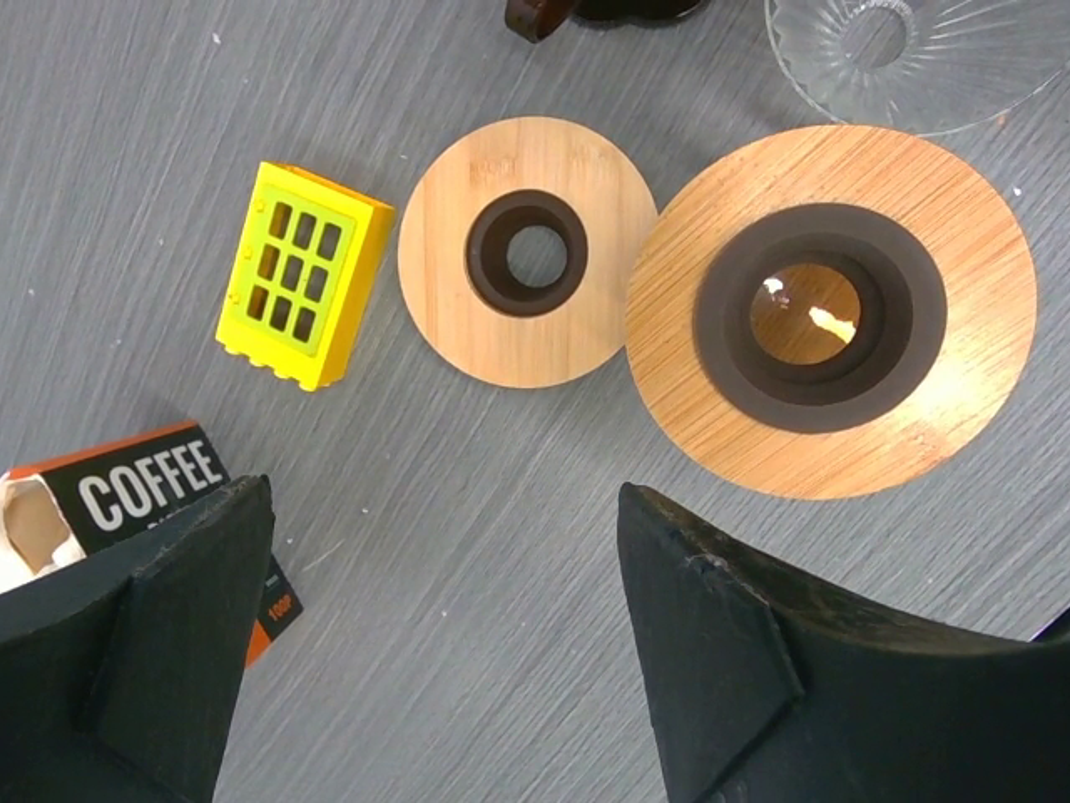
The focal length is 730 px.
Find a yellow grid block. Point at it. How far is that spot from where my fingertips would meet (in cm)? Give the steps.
Where the fingertips would meet: pixel (442, 492), depth ≈ 14.9 cm
Yellow grid block: pixel (315, 226), depth ≈ 35.4 cm
Ahead = object depth − fingertip depth = 35.4 − 14.9 = 20.5 cm
Right of the fingertips ≈ -6.6 cm
Down from the fingertips ≈ -10.6 cm
Distance = √(ahead² + right² + down²) = √(20.5² + (-6.6)² + (-10.6)²) = 24.0 cm
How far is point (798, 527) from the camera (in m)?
0.34
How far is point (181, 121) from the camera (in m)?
0.40
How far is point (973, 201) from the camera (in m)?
0.18
